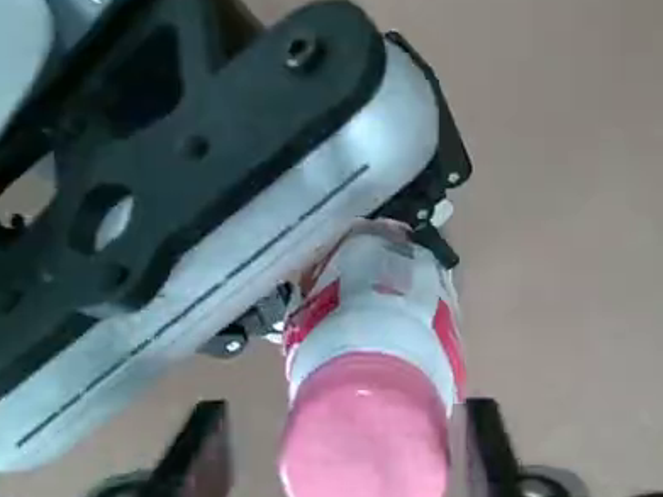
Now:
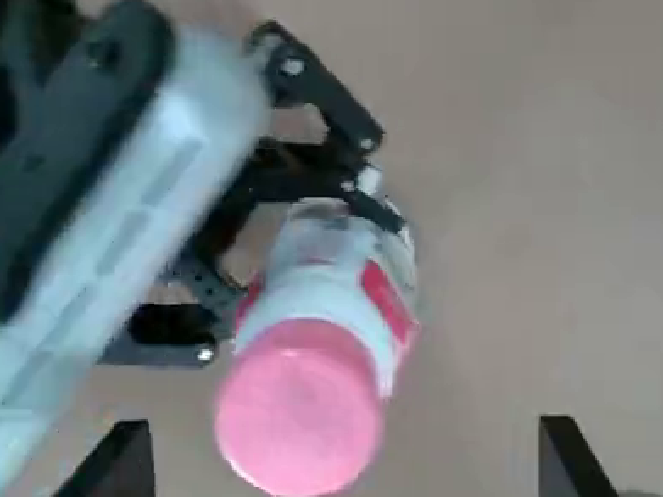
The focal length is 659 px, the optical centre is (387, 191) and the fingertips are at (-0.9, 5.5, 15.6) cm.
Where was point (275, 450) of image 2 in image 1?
[340, 490]
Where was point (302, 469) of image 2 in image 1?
out of view
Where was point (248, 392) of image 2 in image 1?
[319, 423]
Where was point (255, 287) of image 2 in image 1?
[322, 303]
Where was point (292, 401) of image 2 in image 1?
[364, 442]
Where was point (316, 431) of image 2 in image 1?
[382, 478]
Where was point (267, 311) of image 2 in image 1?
[337, 334]
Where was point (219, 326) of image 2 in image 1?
[255, 320]
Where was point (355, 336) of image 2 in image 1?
[429, 382]
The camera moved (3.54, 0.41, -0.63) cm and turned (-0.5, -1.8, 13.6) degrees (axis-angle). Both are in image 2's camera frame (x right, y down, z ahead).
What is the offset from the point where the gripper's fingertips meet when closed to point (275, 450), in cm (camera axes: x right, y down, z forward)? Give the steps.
In image 1: (340, 490)
Lens distortion: small
Corrected for the turn = (340, 490) rotated by (0.5, 1.8, -13.6) degrees = (431, 483)
Disparity in x = 431 - 275 = 156 px
Pixels from centre = 431 - 387 = 44 px
Depth = (focal length * move right - pixels from centre * move ahead) / disparity = (659 * 3.54 - 44 * (-0.63)) / 156 = (2332.86 - (-27.72)) / 156 = 2360.58 / 156 = 15.1 cm
Right of the camera = (x - centre x) * depth / focal length = (275 - 387) * 15.1 / 659 = -2.6 cm
Down from the camera = (y - centre y) * depth / focal length = (450 - 191) * 15.1 / 659 = 5.9 cm
Offset = (right, down, depth) - fingertips = (-2.6, 5.9, 15.1) - (-0.9, 5.5, 15.6) = (-1.7, 0.4, -0.5) cm
Between the fingers? yes
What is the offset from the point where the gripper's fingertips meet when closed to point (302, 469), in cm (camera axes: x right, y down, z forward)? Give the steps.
In image 1: out of view, so can't triangulate
Estimated depth ≈ 15.3 cm
Right of the camera = (x - centre x) * depth / focal length = (302 - 387) * 15.3 / 659 = -2.0 cm
Down from the camera = (y - centre y) * depth / focal length = (469 - 191) * 15.3 / 659 = 6.5 cm
Offset = (right, down, depth) - fingertips = (-2.0, 6.5, 15.3) - (-0.9, 5.5, 15.6) = (-1.1, 1.0, -0.3) cm
Between the fingers? yes
